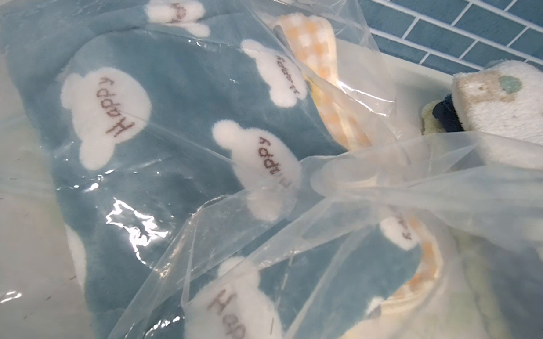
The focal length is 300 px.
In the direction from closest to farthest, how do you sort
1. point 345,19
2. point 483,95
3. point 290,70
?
1. point 290,70
2. point 483,95
3. point 345,19

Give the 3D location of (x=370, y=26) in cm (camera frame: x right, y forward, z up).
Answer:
(14.8, 45.9, 19.9)

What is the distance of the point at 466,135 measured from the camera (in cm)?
29.3

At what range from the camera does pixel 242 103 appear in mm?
219

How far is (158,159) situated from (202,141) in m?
0.031

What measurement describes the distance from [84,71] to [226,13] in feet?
0.388

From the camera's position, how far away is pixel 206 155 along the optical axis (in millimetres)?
200

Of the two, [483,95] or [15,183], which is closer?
[15,183]

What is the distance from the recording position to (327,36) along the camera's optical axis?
0.318 meters

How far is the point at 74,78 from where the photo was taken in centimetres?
19.0

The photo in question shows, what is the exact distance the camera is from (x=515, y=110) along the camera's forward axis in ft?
0.979

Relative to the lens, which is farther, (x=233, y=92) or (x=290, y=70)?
(x=290, y=70)

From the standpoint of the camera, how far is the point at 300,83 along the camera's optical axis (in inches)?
10.20

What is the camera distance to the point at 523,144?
0.274 metres

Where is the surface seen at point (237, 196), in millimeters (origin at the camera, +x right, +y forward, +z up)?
(-22, 193, -18)

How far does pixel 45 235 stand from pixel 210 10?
196 mm

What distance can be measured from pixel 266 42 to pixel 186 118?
0.347 ft

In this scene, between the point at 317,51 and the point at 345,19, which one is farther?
the point at 345,19

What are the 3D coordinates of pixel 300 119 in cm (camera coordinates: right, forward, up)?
(2.3, 23.9, 3.7)

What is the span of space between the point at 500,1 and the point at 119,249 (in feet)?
1.864

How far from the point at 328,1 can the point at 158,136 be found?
34.3cm

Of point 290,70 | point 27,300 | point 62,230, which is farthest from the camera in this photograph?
point 290,70

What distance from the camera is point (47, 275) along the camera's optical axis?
18.3cm
